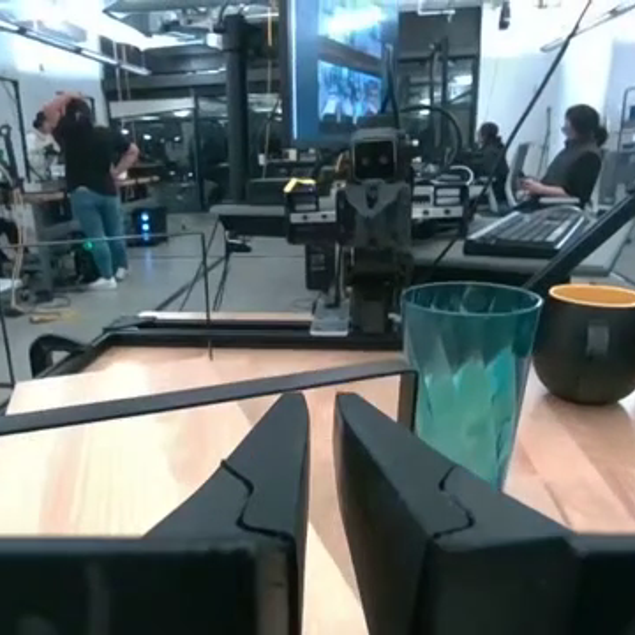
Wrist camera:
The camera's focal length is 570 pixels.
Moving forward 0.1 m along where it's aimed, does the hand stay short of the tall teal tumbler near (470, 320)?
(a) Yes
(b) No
(a) Yes
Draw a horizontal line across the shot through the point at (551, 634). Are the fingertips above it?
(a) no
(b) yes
(b) yes
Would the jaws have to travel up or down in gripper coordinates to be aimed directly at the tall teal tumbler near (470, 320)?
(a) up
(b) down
(b) down
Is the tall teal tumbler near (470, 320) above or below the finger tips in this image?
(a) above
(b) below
(a) above
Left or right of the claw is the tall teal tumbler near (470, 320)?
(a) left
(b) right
(b) right
